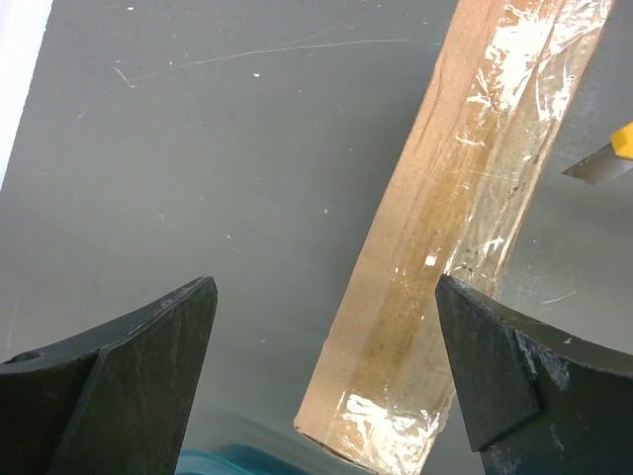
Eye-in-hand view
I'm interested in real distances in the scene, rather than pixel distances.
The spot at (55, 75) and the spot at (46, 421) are 0.549 metres apart.
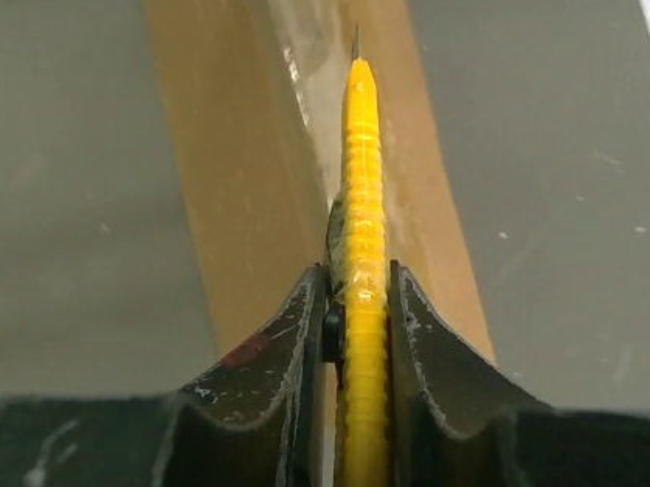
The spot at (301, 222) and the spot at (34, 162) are 0.191 metres apart.
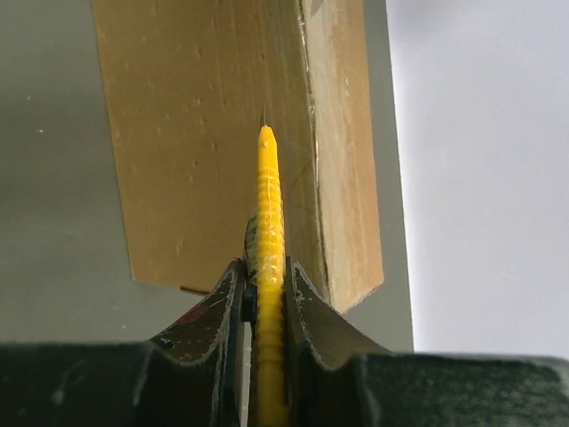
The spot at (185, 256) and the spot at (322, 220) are 0.114 metres apart.
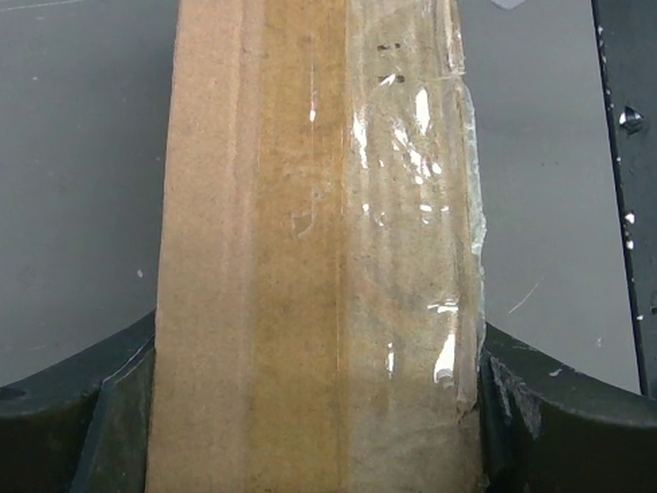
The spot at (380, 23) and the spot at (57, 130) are 0.231 metres apart.
